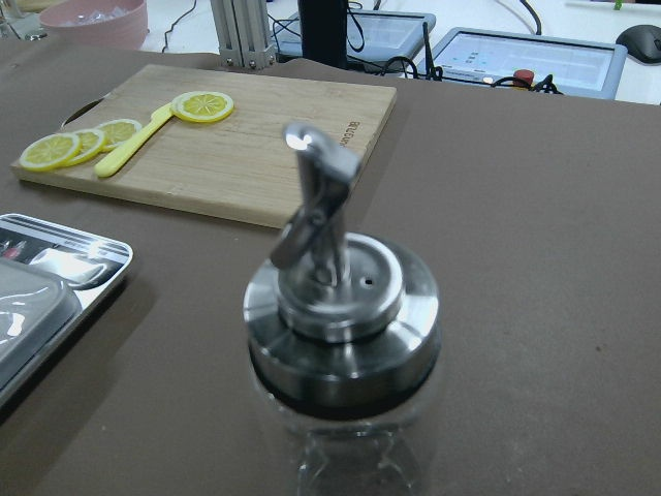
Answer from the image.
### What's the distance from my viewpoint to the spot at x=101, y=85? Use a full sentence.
The spot at x=101, y=85 has a depth from the camera of 0.617 metres.

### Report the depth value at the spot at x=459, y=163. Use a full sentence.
In camera coordinates, the spot at x=459, y=163 has a depth of 0.446 metres.

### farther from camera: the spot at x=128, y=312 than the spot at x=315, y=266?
yep

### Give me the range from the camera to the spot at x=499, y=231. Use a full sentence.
The distance from the camera to the spot at x=499, y=231 comes out to 0.377 metres.

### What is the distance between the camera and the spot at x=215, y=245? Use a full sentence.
The distance from the camera to the spot at x=215, y=245 is 0.383 metres.

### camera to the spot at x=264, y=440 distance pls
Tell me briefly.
The camera depth at the spot at x=264, y=440 is 0.265 metres.

